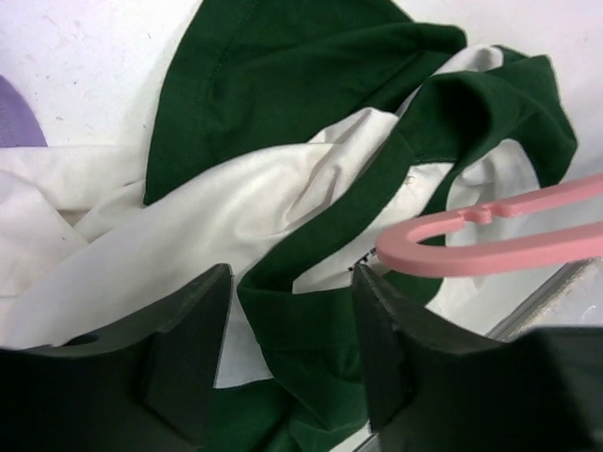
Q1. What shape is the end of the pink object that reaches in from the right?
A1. It is a rounded U-shaped loop with two long arms.

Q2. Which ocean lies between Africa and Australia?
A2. The Indian Ocean

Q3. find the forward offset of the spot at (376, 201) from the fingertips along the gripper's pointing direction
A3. 2.0 in.

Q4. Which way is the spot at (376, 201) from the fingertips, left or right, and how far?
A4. 1.7 in to the right.

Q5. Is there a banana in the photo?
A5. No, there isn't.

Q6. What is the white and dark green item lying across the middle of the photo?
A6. It is a crumpled piece of fabric, possibly a garment.

